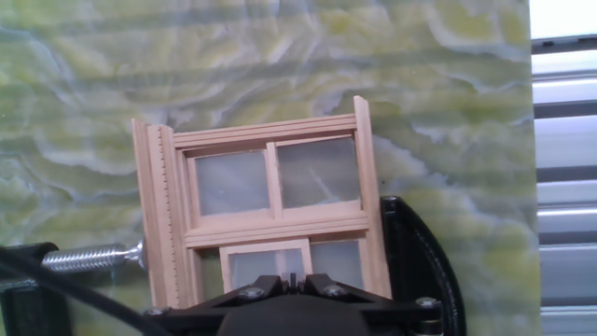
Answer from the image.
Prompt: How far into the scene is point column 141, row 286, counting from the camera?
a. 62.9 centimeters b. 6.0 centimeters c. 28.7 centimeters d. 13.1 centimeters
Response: c.

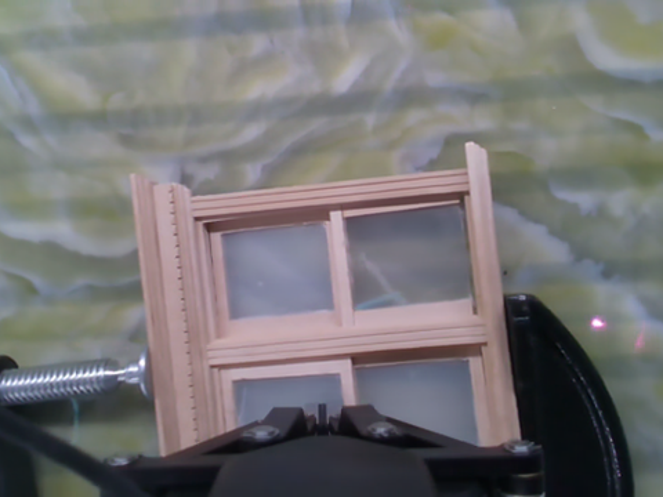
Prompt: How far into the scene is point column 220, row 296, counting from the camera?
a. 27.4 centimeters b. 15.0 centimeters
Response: a.

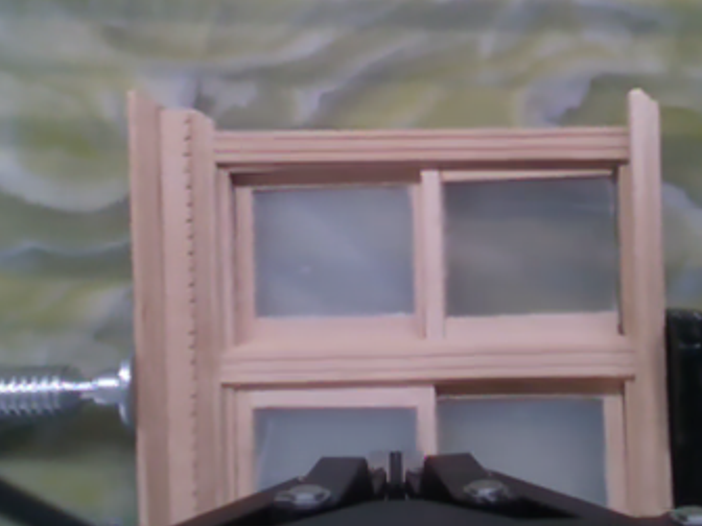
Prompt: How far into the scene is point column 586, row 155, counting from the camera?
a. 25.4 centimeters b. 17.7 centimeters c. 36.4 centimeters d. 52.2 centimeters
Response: a.

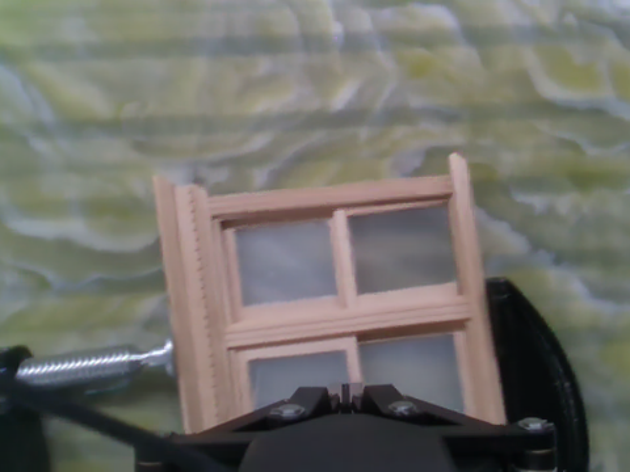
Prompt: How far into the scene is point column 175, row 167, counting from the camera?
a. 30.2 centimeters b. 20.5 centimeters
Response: a.

